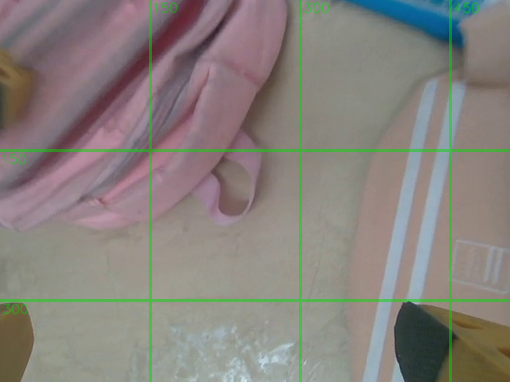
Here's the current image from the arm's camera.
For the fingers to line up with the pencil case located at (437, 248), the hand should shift 12 cm to the right.
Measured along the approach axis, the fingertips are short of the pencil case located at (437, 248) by 10 cm.
